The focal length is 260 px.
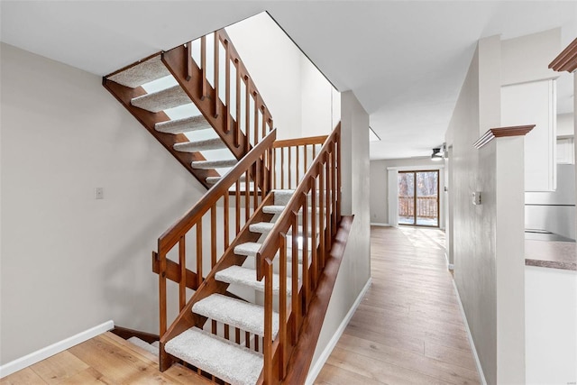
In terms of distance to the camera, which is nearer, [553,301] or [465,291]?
[553,301]

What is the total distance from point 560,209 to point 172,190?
3720 millimetres

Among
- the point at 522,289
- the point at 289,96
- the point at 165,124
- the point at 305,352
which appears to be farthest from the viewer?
the point at 289,96

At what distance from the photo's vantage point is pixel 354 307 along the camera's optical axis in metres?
2.79

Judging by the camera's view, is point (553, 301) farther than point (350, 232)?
No

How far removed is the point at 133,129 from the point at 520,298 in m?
3.08

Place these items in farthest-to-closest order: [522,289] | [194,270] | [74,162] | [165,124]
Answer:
[194,270] → [165,124] → [74,162] → [522,289]

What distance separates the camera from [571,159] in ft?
10.0

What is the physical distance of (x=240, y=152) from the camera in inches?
106

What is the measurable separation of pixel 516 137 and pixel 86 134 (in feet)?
9.47

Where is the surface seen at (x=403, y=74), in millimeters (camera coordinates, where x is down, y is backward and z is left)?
(-1026, -2229, -999)

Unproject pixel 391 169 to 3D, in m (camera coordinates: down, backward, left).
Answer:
(-0.74, -8.45, -3.40)

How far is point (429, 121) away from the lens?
12.2ft

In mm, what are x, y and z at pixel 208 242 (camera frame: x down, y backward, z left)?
(620, -3150, 980)

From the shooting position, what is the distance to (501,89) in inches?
70.6

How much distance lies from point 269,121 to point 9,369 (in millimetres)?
3016

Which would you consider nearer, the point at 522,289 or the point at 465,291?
the point at 522,289

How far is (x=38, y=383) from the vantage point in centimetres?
158

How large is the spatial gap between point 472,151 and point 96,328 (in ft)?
10.9

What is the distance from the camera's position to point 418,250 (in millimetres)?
5371

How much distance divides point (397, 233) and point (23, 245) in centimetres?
752

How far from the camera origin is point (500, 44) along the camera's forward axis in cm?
173

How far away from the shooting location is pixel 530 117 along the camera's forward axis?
1685 millimetres
